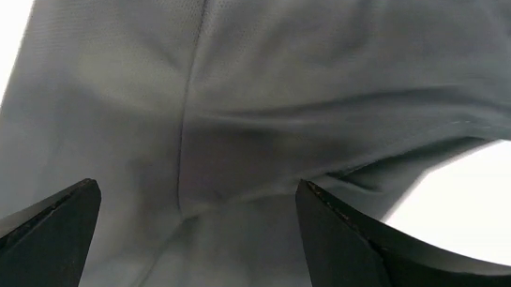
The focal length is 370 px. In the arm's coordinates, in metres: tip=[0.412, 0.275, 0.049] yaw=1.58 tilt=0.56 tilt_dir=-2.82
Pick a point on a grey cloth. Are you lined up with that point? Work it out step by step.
Grey cloth: pixel (209, 63)
Spot straight below the gripper: (212, 160)
Gap right in the image ≈ -0.002 m
Gap up in the image ≈ 0.046 m
Image right, in the arm's axes = (cos(yaw), sin(yaw)) = (cos(1.58), sin(1.58)) = (-0.009, 1.000)
Image up, in the arm's axes = (-sin(yaw), cos(yaw)) = (-1.000, -0.009)
Move = gap right × image right + gap up × image up = -0.002 × (-0.009, 1.000) + 0.046 × (-1.000, -0.009) = (-0.046, -0.002) m
Target = tip + move = (0.412, 0.275) + (-0.046, -0.002) = (0.366, 0.273) m
Length of the move = √((-0.046)² + (-0.002)²) = 0.046 m
Lined up (within 0.02 m)? 0.046 ≥ 0.02, so no
